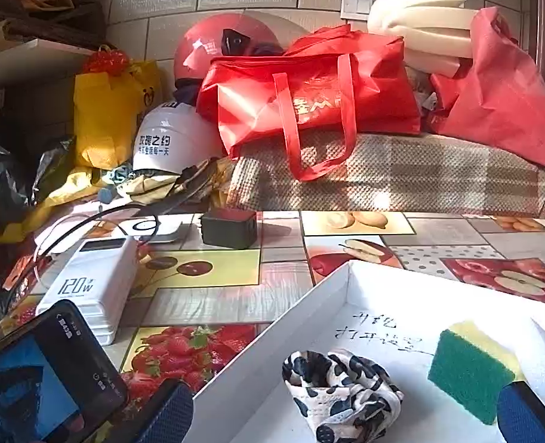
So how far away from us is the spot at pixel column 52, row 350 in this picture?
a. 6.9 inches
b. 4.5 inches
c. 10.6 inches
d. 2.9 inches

a.

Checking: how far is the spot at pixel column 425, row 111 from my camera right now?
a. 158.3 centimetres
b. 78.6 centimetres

b.

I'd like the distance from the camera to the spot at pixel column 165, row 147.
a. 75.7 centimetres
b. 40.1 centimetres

a.

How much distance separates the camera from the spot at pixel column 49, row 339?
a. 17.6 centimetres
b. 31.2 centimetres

a.

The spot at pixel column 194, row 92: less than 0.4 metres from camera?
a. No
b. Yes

a.

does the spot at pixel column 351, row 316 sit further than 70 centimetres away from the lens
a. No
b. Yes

a.

